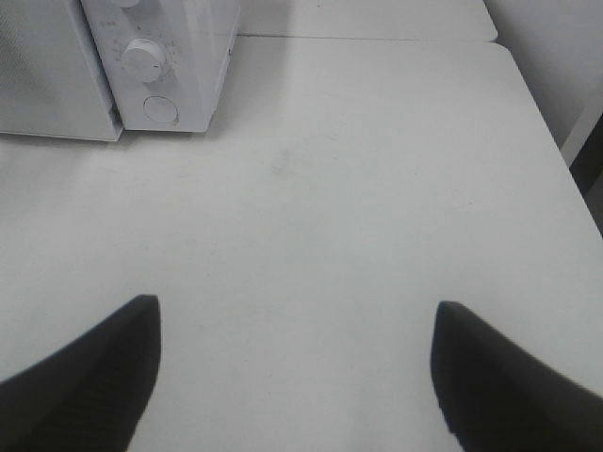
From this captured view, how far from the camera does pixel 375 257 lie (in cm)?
42.7

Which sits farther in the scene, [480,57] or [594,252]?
[480,57]

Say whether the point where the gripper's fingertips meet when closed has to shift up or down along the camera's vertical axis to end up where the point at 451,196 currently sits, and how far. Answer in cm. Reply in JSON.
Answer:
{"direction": "up", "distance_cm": 4.4}

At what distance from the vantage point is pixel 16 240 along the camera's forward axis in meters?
0.444

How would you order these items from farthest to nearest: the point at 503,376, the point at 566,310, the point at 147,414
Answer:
the point at 566,310
the point at 147,414
the point at 503,376

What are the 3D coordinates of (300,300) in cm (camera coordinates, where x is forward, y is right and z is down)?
(39.8, -0.1, 7.8)

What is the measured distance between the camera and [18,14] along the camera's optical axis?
43.1 cm

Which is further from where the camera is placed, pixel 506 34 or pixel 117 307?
pixel 506 34

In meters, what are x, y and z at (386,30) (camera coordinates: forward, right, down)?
(0.698, 0.126, -0.262)

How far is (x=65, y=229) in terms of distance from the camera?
0.452 metres

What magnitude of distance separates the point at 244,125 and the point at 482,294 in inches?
12.51

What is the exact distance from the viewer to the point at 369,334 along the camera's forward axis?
0.377 metres

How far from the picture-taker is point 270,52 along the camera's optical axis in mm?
660

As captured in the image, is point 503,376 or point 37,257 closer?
point 503,376

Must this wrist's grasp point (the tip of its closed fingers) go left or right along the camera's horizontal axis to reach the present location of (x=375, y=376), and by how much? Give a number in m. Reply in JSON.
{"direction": "right", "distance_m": 0.056}

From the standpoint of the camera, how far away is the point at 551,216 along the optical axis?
461 mm

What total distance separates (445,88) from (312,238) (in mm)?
296

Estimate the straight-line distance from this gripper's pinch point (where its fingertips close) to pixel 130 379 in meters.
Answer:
0.043

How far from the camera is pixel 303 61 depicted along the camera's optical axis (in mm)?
644

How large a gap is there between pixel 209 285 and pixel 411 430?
7.69 inches

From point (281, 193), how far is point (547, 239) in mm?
257

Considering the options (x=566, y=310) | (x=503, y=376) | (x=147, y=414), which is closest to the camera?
(x=503, y=376)

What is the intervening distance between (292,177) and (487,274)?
8.33 inches

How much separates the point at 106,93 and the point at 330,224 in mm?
271

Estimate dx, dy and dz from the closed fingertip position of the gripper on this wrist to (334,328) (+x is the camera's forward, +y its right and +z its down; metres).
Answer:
(0.261, 0.027, 0.066)

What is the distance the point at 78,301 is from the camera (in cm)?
40.0

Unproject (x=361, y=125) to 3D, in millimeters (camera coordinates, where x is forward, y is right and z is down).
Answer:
(553, 71, -97)
